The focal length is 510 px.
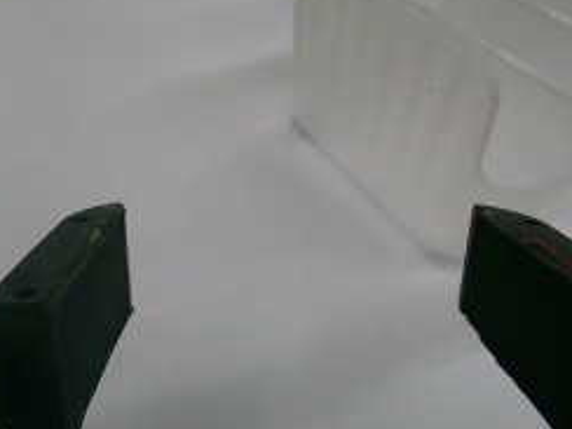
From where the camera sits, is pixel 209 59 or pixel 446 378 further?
pixel 209 59

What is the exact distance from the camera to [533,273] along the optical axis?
83 millimetres

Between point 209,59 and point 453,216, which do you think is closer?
point 453,216

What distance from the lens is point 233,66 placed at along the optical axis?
30.9cm

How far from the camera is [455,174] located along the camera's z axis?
0.19m

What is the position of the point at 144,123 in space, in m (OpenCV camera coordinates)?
(-0.075, -0.049, 0.265)

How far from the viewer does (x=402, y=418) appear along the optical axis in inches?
6.86

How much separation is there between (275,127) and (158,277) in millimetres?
111

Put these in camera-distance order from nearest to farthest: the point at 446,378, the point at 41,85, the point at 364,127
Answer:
1. the point at 446,378
2. the point at 364,127
3. the point at 41,85

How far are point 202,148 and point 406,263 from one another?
113 mm

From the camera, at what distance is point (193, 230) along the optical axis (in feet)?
0.72

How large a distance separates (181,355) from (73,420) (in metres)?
0.11

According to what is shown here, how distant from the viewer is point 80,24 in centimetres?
32.7

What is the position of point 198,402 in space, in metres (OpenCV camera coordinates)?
(-0.030, 0.063, 0.169)

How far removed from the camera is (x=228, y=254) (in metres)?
0.21

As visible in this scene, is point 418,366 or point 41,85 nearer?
point 418,366

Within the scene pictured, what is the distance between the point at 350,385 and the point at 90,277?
0.410 feet

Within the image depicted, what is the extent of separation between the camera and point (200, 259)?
8.25 inches

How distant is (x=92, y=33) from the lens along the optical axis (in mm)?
321

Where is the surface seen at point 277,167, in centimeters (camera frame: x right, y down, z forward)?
(-0.5, -2.3, 25.2)

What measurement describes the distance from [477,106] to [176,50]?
0.21 meters

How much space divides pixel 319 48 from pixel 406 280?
0.350ft

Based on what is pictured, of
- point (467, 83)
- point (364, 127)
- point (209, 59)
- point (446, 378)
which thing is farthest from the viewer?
point (209, 59)
